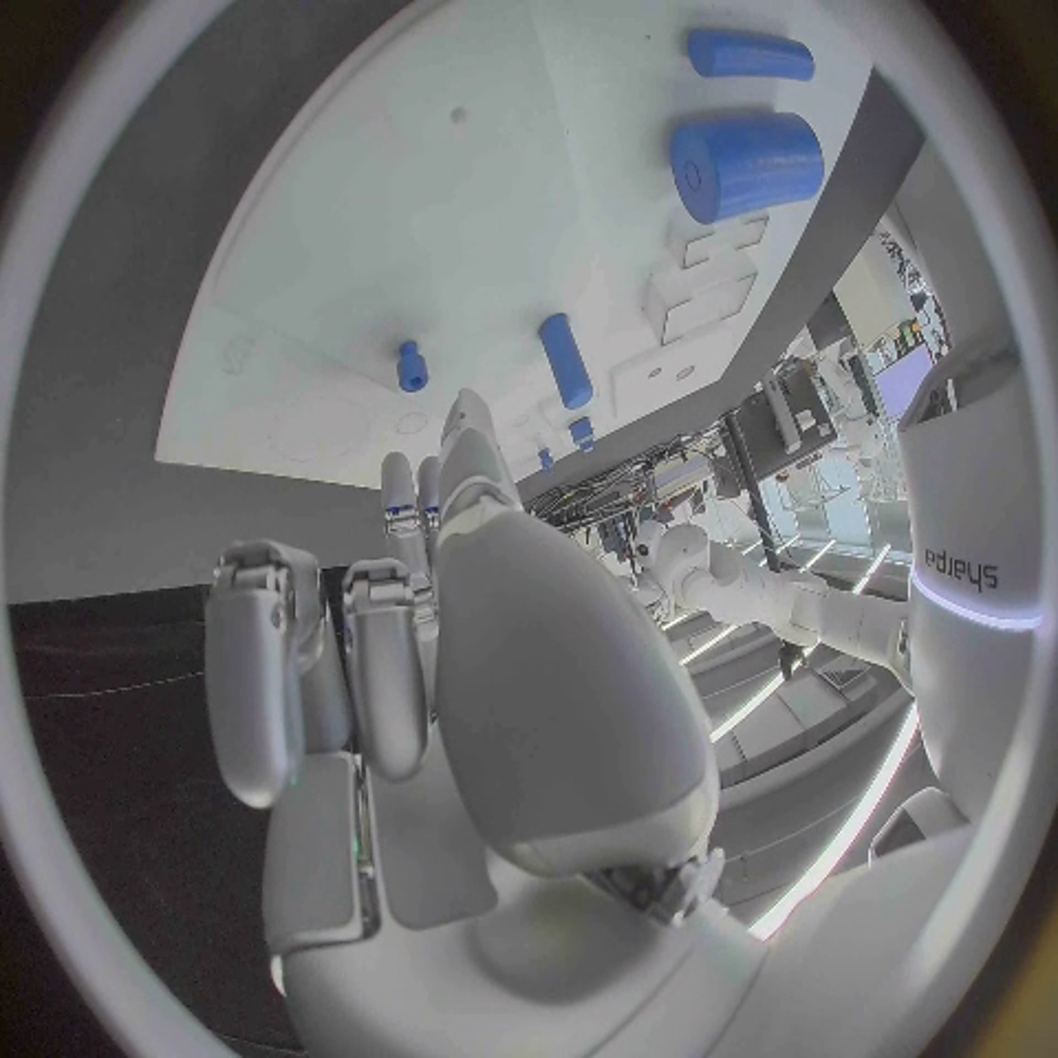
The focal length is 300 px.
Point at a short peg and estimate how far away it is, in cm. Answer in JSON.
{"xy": [567, 355], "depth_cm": 13.7}
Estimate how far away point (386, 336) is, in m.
0.112
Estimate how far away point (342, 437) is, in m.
0.178
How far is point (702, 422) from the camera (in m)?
0.550
